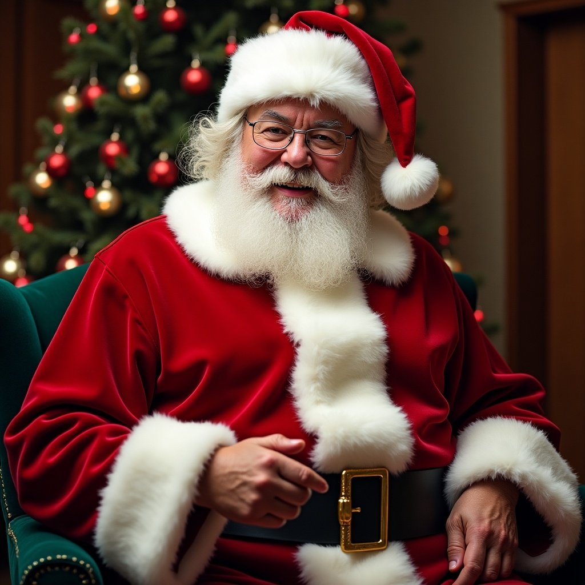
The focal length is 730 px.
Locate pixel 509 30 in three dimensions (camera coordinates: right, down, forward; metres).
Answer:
(1.20, -1.45, 4.03)

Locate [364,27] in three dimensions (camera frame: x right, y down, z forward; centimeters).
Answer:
(32, -118, 325)

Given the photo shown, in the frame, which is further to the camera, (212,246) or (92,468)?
(212,246)

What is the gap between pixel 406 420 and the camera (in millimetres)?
1588

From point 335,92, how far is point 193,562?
1.08 meters

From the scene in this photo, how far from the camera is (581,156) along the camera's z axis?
4020 millimetres

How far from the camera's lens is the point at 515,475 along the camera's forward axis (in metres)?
1.63

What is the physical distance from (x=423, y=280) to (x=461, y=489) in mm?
520

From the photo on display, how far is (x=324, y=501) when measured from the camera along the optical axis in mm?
1498

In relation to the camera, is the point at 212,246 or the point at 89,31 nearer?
the point at 212,246

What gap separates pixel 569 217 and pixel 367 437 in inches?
118

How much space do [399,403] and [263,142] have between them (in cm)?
69

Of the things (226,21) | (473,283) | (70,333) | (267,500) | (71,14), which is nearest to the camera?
(267,500)

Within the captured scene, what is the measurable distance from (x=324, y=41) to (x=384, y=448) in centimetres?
99

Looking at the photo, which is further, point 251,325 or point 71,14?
point 71,14

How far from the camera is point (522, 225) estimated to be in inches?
160

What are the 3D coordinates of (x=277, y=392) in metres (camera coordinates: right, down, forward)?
(-0.03, 0.21, 1.56)

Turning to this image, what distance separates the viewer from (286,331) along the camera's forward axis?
1602mm

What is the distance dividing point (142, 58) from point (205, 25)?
1.16 feet

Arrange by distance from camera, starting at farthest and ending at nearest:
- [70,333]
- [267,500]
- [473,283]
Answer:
[473,283]
[70,333]
[267,500]

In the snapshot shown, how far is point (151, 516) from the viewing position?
1321 mm

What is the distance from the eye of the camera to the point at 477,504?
5.31 feet

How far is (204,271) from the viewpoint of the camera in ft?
5.50
